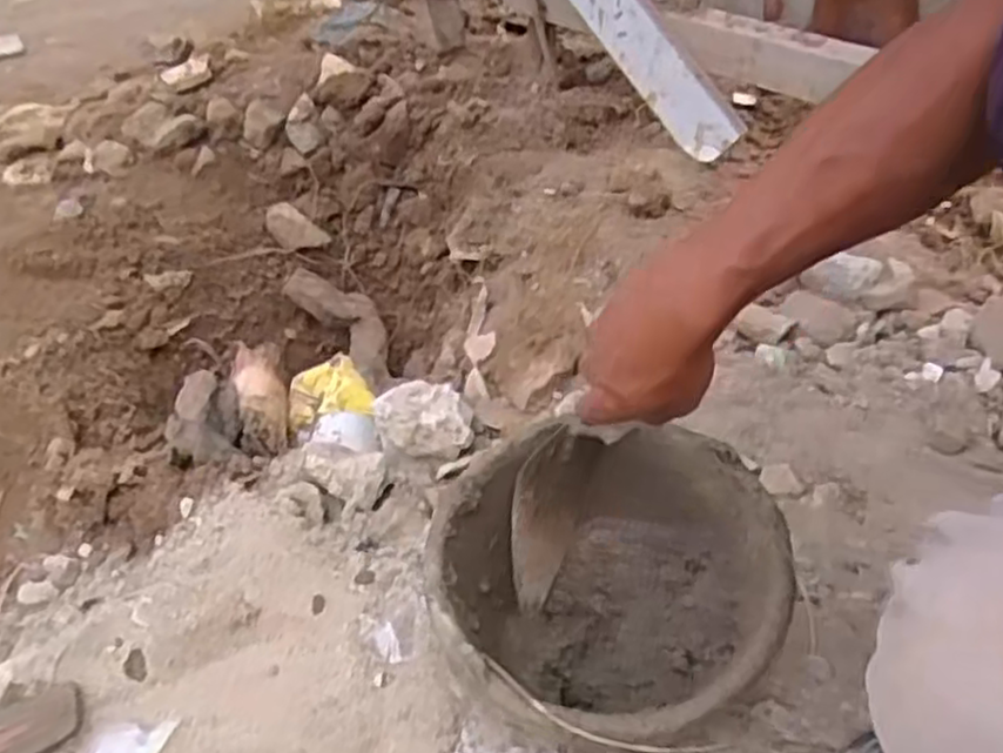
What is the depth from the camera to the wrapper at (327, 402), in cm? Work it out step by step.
Edge pixels: (339, 354), (339, 448)
Actual size across the line of sight ≈ 11.3 cm
Size in the image = 448 − 354 = 94 px
Focal length ≈ 850 px
Depth = focal length × actual size ÷ size in the image = 850 × 11.3 ÷ 94 = 102.2 cm
